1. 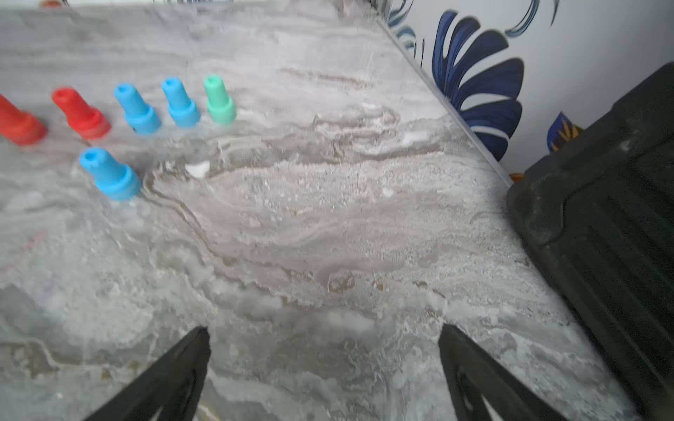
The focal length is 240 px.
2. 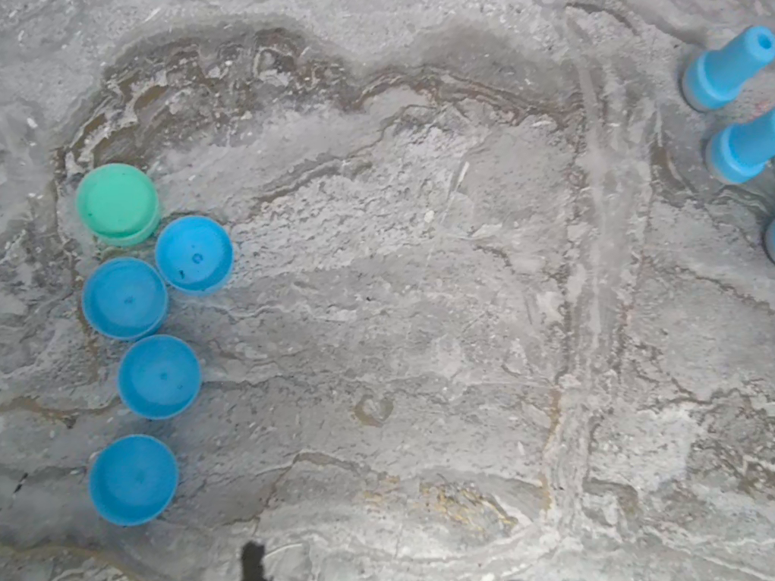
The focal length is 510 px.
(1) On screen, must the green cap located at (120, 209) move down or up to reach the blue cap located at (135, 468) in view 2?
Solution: down
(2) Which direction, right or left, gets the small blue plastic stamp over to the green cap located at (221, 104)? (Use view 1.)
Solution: right
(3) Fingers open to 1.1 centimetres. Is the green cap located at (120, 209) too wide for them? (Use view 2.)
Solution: yes
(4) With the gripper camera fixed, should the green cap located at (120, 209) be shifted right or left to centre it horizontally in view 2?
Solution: right
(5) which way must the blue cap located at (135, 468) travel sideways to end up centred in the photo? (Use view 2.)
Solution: right
